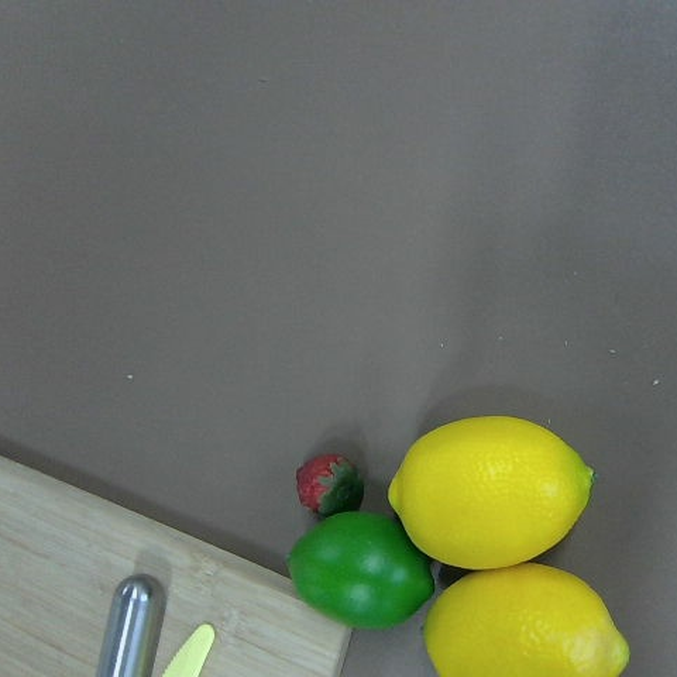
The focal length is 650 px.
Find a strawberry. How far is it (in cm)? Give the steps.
Pixel: (329, 480)
Edge pixels: (298, 490), (360, 477)
Size in pixels = √((360 - 298)² + (490 - 477)²) = 63 px
Physical size ≈ 3.2 cm
Distance from the camera = focal length · physical size / size in pixels = 650 · 3.2 / 63 = 33.0 cm
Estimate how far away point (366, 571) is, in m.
0.30
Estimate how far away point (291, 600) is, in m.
0.34
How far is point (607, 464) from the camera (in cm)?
31.8
